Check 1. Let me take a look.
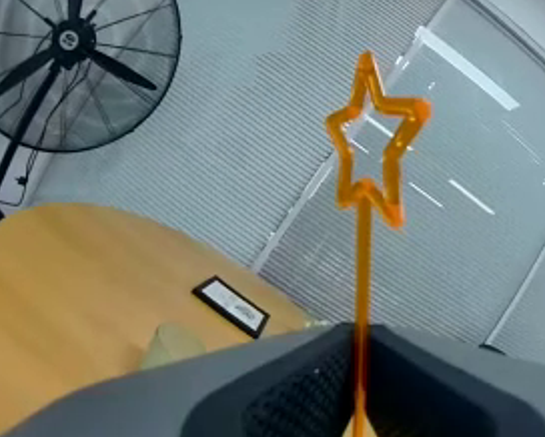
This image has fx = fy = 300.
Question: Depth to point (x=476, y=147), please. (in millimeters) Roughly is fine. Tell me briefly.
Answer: Approximately 1047 millimeters.

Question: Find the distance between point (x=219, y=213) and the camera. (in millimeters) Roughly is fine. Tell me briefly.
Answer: Around 1220 millimeters.

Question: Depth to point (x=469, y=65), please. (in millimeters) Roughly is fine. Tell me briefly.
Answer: Around 1025 millimeters.

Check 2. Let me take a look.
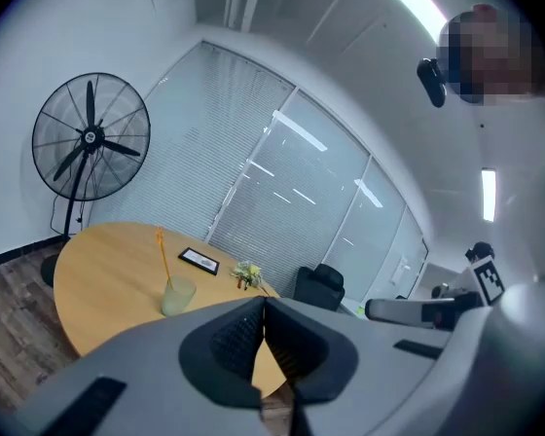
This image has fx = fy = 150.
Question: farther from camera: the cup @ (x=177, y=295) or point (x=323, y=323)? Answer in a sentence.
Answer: The cup @ (x=177, y=295) is the more distant one.

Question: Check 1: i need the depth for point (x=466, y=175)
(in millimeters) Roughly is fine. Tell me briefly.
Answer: 1062 millimeters, roughly.

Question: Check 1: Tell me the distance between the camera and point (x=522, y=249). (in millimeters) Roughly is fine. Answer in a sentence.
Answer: It's about 1041 millimeters away.

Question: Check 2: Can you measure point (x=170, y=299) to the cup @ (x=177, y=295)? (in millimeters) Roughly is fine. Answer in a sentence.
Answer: That's roughly 27 millimeters.

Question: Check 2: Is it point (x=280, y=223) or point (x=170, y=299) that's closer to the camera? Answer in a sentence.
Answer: Point (x=170, y=299) is in front.

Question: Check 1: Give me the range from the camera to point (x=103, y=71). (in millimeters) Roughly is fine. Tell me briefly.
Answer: Depth: 1013 millimeters.

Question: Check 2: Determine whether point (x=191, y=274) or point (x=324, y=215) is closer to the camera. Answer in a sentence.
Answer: Point (x=191, y=274) sits closer.

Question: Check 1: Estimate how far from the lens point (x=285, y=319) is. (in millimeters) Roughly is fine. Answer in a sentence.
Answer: The depth is 927 millimeters.

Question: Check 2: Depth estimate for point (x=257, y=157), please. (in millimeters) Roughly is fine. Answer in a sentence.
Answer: It's 1111 millimeters away.

